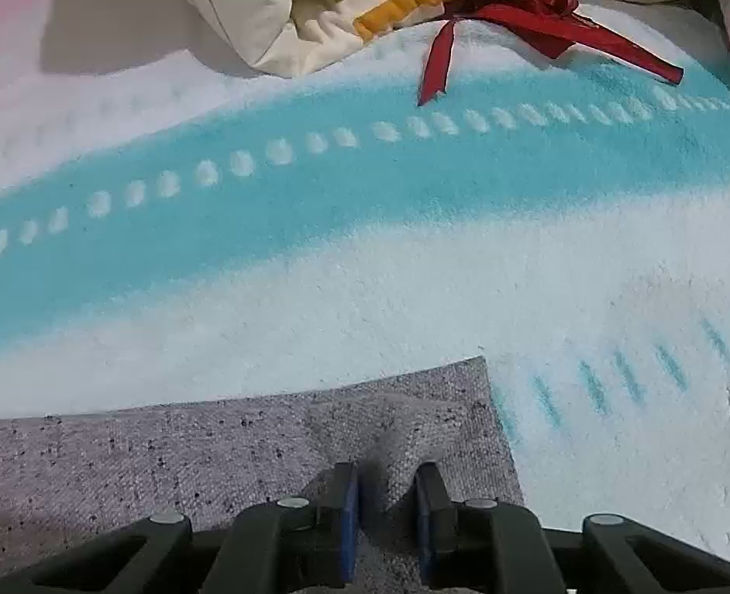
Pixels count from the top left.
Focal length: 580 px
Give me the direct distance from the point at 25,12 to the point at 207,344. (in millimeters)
About 391 millimetres.
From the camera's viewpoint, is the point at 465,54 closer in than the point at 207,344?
No.
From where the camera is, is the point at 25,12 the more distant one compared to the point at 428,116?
Yes.
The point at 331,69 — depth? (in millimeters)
About 294 millimetres.
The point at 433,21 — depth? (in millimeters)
About 323 millimetres.
